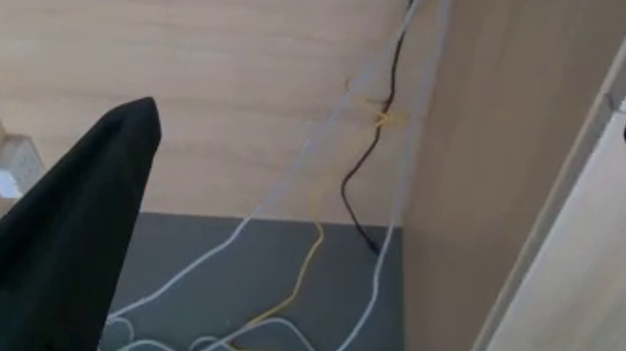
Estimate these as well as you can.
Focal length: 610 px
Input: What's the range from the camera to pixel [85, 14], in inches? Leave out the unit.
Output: 39.3
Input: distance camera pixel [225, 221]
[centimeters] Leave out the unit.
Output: 133.6
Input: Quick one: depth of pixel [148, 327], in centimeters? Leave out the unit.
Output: 120.6
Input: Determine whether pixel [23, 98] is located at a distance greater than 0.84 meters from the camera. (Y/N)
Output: Y.
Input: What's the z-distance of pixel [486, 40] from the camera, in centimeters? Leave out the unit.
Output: 69.1
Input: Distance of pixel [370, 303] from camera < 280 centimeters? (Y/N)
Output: Y.
